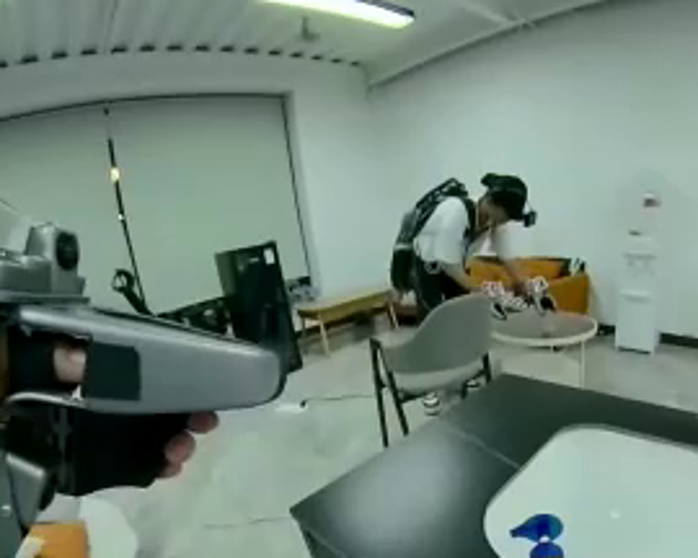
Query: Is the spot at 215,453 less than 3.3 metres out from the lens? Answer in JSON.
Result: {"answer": true}
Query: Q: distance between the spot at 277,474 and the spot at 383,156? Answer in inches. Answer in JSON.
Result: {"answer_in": 162}
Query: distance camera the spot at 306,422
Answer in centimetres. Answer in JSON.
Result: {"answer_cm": 248}
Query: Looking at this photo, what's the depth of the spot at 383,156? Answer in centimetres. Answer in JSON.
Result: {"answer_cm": 504}
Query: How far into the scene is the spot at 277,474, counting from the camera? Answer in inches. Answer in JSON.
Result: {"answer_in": 77}
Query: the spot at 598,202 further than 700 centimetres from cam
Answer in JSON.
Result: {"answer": false}
